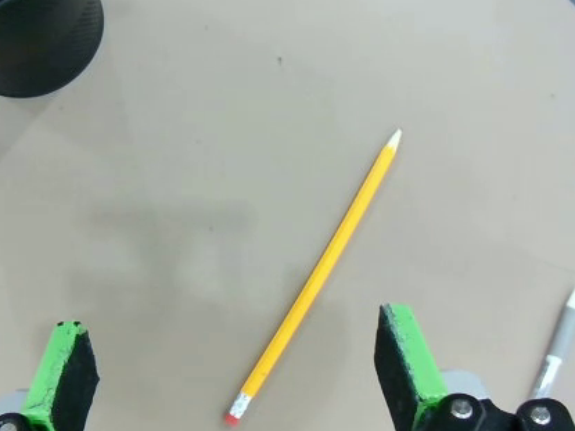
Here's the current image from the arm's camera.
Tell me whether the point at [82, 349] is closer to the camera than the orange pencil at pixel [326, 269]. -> Yes
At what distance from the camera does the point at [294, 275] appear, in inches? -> 10.0 inches
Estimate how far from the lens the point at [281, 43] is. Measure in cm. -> 26.3 centimeters
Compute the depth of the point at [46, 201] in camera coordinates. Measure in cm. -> 22.5 centimeters
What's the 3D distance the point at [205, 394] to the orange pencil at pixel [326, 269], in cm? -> 8.8 centimeters
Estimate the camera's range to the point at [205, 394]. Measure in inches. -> 9.4 inches
